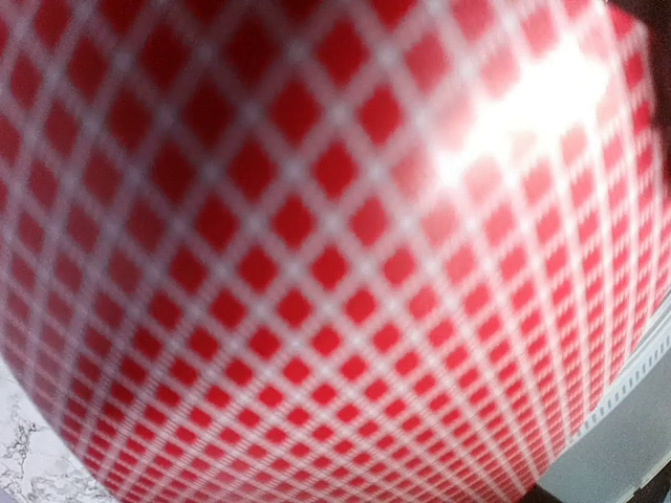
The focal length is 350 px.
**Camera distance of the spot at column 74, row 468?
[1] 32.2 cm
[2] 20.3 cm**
[2]

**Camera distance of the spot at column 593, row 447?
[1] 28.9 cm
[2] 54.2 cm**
[1]

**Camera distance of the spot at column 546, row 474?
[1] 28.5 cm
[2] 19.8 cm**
[1]

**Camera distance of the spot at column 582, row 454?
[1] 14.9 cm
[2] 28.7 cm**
[2]

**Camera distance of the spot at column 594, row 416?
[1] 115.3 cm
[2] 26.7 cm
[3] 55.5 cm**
[2]

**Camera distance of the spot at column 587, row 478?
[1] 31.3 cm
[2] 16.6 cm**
[1]

